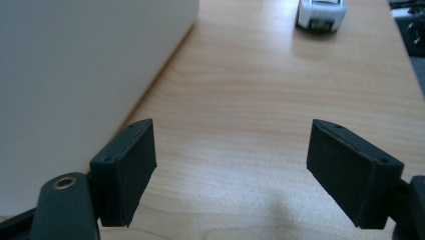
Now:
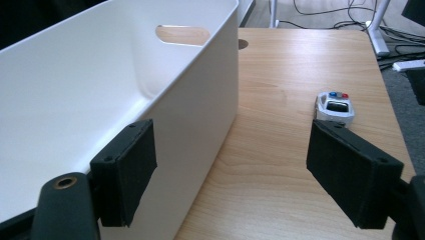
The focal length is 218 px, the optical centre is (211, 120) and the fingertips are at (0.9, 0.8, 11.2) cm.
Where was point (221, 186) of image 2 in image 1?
[170, 99]
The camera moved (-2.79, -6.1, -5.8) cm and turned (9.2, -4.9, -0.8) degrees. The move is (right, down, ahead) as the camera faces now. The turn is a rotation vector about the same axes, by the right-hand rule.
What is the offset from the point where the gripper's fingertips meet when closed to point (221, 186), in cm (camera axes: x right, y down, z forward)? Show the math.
Same point in image 1: (170, 99)
Lens distortion: small
Without the rotation = (170, 99) rotated by (-9.2, 4.9, 0.8) degrees = (189, 134)
Shift in y = 134 - 186 = -52 px
Pixels from centre = 134 - 120 = 14 px
Depth = (focal length · move down - pixels from centre · move ahead) / shift = (218 · (-6.1) - 14 · (-5.8)) / (-52) = (-1329.8 - (-81.2)) / (-52) = -1248.6 / (-52) = 24.0 cm
Right of the camera = (x - centre x) · depth / focal length = (221 - 211) · 24.0 / 218 = 1.1 cm
Down from the camera = (y - centre y) · depth / focal length = (186 - 120) · 24.0 / 218 = 7.3 cm
Offset = (right, down, depth) - fingertips = (1.1, 7.3, 24.0) - (0.9, 0.8, 11.2) = (0.2, 6.5, 12.8) cm
Is that point where the fingertips would close? no
